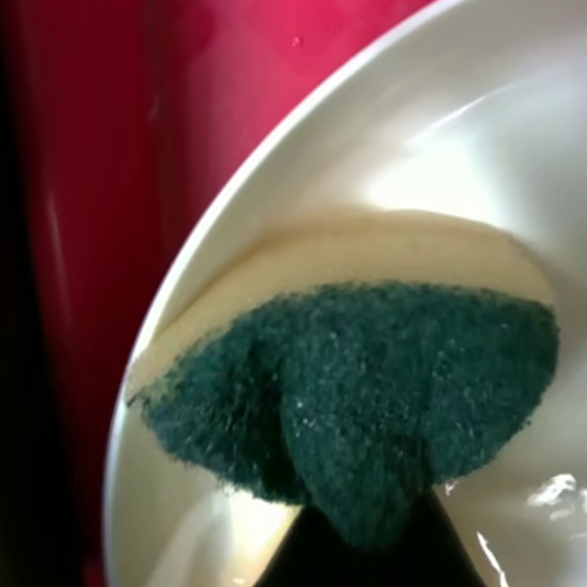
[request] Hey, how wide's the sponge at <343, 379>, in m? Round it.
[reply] 0.05
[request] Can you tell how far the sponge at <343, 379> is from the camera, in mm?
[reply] 72
